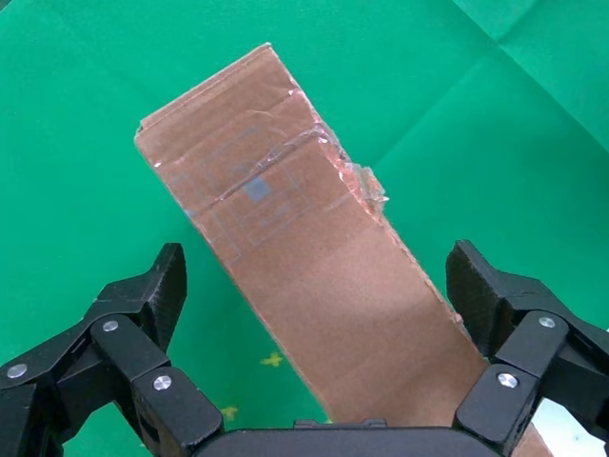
Let me know the depth of the point at (489, 68). In metres, please. Return JSON.
Answer: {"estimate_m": 0.373}
Let me know the depth of the point at (107, 239). In metres, please. Return JSON.
Answer: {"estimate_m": 0.327}
Let me know the depth of the point at (125, 161). In metres, please. Return JSON.
Answer: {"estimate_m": 0.327}
Let me know the depth of the point at (454, 120). In metres, please. Return JSON.
Answer: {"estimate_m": 0.369}
Let me know the depth of the point at (560, 51). In metres, please. Return JSON.
Answer: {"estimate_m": 0.382}
Let me know the depth of the point at (539, 92). In metres, please. Return JSON.
Answer: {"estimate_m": 0.380}
Could you estimate how far the point at (509, 124) is from the camera in metres? Return JSON.
Answer: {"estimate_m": 0.376}
